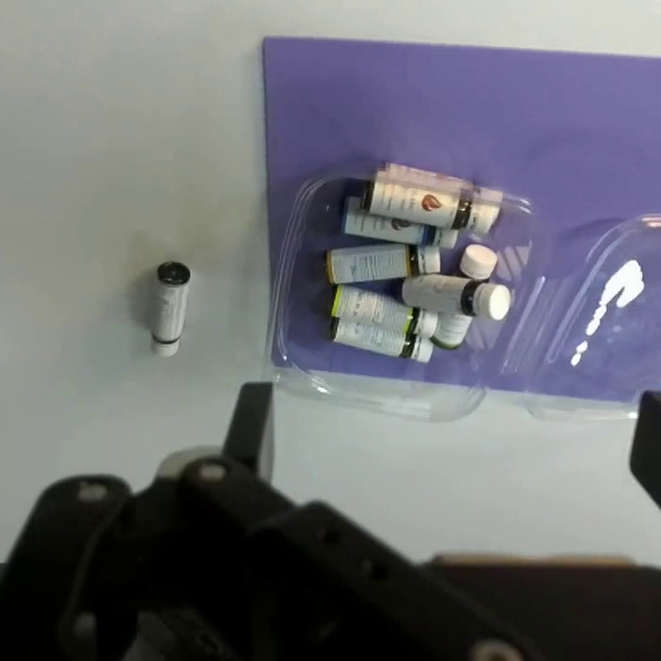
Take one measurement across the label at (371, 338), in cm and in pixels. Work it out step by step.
Real span ≈ 5.1 cm
Edges: (336, 330), (404, 346)
Span in pixels = √((404 - 336)² + (346 - 330)²) = 70 px
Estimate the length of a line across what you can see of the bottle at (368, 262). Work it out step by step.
Real span ≈ 7.6 cm
Edges: (326, 267), (440, 256)
Span in pixels = √((440 - 326)² + (267 - 256)²) = 115 px
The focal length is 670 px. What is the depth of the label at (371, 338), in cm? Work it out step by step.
Distance from the camera = focal length · real span / span in pixels = 670 · 5.1 / 70 = 48.8 cm
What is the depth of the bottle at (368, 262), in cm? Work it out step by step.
Distance from the camera = focal length · real span / span in pixels = 670 · 7.6 / 115 = 44.3 cm
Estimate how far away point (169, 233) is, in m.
0.482
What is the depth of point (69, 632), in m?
0.080
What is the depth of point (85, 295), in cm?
52.6
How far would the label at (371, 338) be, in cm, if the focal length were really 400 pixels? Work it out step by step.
Distance from the camera = focal length · real span / span in pixels = 400 · 5.1 / 70 = 29.1 cm
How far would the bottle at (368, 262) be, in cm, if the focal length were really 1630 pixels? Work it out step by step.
Distance from the camera = focal length · real span / span in pixels = 1630 · 7.6 / 115 = 107.7 cm
